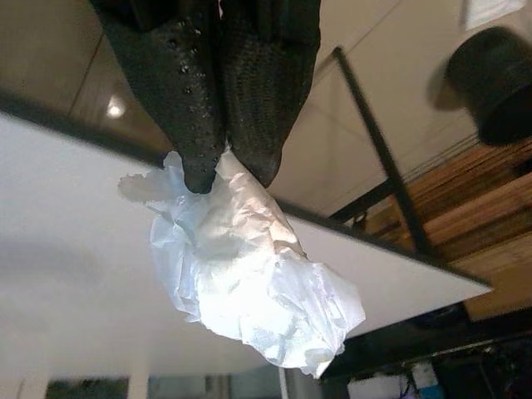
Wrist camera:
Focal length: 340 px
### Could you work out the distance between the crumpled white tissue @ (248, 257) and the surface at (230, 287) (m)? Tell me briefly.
The distance is about 0.010m.

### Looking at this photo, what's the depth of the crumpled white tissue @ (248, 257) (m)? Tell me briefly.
The crumpled white tissue @ (248, 257) sits about 0.083m away.

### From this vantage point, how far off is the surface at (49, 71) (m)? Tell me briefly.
0.862m, roughly.

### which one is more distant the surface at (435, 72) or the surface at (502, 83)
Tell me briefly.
It would be the surface at (435, 72).

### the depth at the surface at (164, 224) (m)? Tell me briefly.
The camera is 0.100m from the surface at (164, 224).

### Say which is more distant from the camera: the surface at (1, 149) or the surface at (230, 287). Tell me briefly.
My answer is the surface at (1, 149).

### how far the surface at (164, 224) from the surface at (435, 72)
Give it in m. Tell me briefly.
My estimate is 1.143m.

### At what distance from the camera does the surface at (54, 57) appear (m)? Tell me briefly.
The depth is 0.835m.

